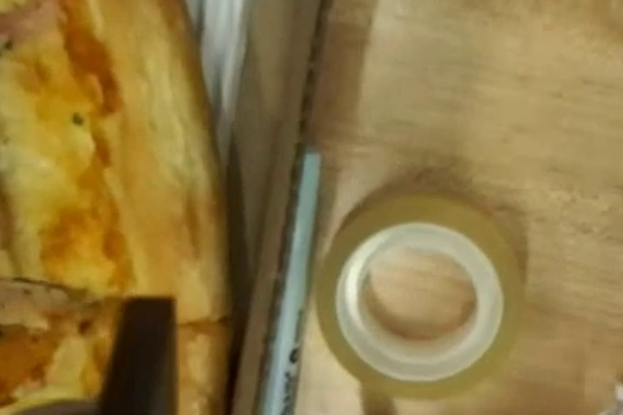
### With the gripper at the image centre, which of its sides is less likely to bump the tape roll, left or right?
Left.

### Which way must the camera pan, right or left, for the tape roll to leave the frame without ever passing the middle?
Left.

